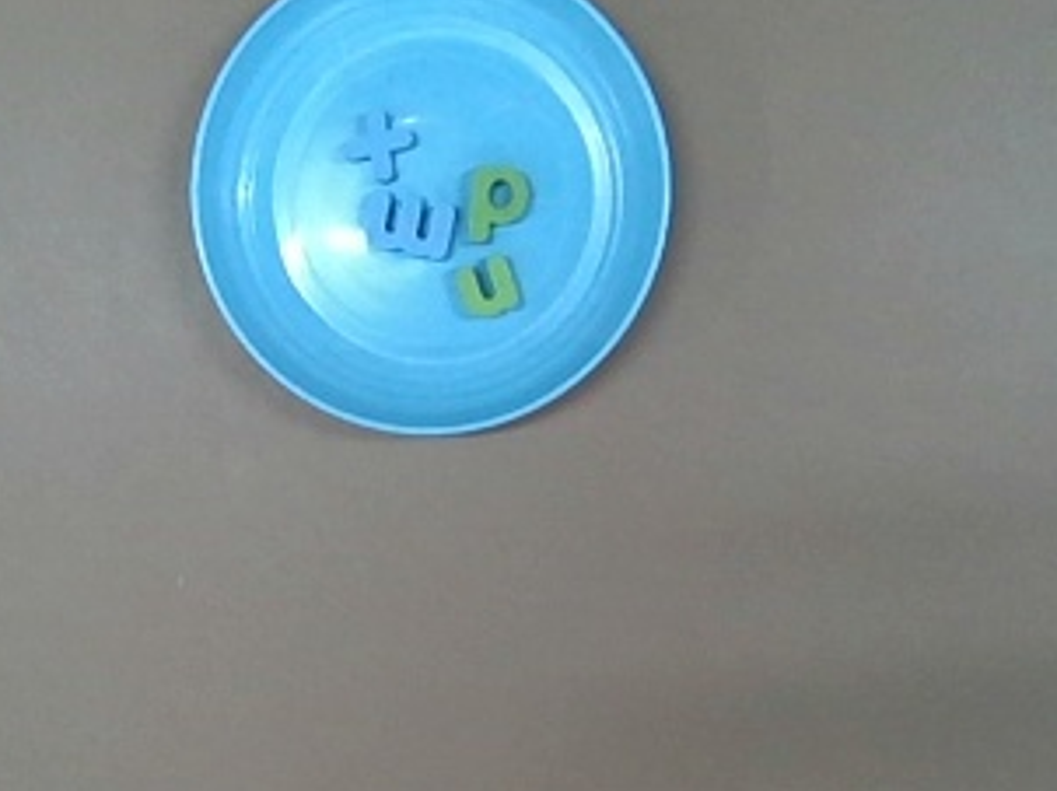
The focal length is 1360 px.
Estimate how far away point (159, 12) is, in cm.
58.0
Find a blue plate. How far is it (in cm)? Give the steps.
Pixel: (435, 152)
Endpoints: (194, 189), (670, 189)
Apparent size = 670 - 194 = 476 px
Real size: about 19.8 cm
Depth = focal length * real size / apparent size = 1360 * 19.8 / 476 = 56.6 cm
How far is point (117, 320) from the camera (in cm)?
59.9
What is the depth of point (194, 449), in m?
0.61
